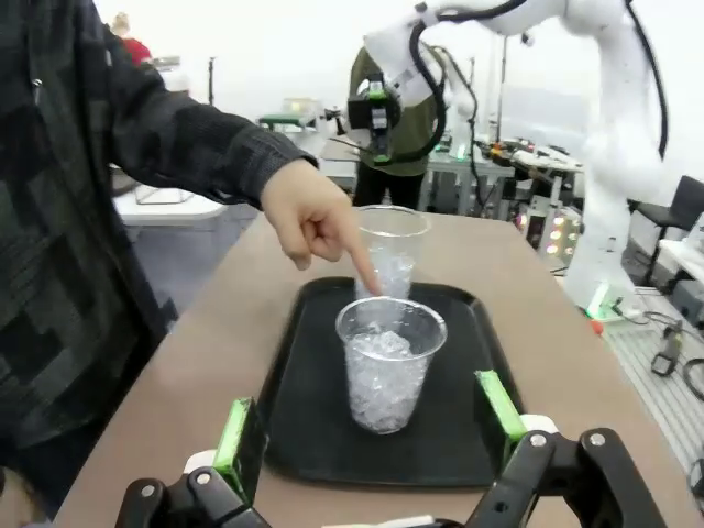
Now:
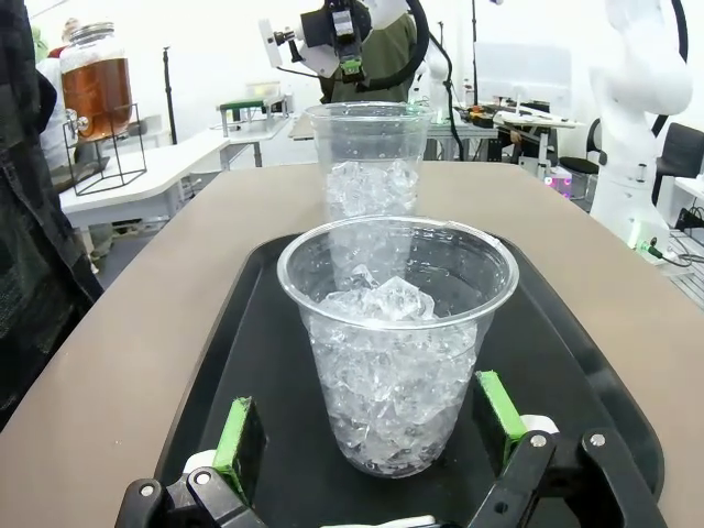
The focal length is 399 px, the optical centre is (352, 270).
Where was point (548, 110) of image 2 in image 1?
[565, 153]
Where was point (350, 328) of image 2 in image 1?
[365, 355]
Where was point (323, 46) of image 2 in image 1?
[363, 129]
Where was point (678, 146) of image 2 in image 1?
[687, 198]
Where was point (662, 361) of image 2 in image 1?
[565, 396]
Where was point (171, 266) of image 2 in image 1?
[238, 289]
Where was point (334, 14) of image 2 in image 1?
[373, 111]
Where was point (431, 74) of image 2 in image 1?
[458, 110]
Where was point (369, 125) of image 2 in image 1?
[388, 237]
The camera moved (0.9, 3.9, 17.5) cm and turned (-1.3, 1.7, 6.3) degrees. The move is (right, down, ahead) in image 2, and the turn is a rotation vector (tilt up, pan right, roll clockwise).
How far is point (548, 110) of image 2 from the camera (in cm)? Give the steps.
In image 1: (565, 153)
Lens distortion: too large to triangulate
Estimated depth ≈ 239.7 cm
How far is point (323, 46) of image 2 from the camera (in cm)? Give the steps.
In image 1: (363, 129)
Lens distortion: too large to triangulate
Estimated depth ≈ 46.8 cm
